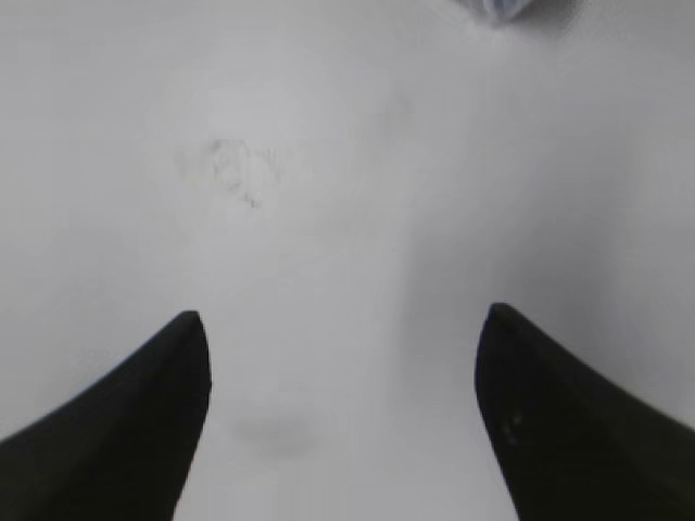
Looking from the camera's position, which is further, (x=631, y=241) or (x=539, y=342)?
(x=631, y=241)

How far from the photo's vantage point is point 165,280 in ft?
1.17

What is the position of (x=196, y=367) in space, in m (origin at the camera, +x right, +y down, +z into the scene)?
(-0.032, 0.026, 0.110)

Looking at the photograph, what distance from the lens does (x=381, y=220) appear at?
0.34 metres

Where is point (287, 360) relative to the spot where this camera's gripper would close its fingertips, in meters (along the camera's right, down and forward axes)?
(-0.041, 0.055, 0.234)

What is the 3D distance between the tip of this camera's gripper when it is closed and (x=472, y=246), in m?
0.23

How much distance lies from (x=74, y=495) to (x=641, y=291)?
0.34 metres

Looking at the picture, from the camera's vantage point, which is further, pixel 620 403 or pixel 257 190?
pixel 257 190

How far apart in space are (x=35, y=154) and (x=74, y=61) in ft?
0.22

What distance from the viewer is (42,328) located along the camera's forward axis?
14.43 inches

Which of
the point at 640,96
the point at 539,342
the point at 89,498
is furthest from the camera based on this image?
the point at 640,96

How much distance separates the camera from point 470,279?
339mm

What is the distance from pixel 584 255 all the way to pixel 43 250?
35.1 cm

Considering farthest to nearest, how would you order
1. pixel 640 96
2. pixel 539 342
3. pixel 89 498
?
pixel 640 96 → pixel 539 342 → pixel 89 498

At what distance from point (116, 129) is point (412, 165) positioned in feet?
0.63

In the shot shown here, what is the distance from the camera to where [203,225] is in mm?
349

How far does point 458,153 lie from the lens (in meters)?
0.33

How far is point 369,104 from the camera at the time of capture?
0.33m

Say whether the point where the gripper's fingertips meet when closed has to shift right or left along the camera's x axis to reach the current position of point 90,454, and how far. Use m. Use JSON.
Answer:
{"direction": "left", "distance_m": 0.032}

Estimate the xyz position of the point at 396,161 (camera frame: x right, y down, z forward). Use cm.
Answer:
(3.0, -5.0, 33.4)

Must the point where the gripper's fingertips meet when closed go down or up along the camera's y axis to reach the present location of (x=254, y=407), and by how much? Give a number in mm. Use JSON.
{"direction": "down", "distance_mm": 87}

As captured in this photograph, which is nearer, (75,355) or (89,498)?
(89,498)

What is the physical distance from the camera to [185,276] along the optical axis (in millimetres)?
354

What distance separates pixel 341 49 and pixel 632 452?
30.2 centimetres

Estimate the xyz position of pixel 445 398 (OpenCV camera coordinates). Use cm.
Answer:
(6.3, 10.4, 35.0)

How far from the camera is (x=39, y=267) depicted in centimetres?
36.1

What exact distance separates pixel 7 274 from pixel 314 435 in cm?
23.5
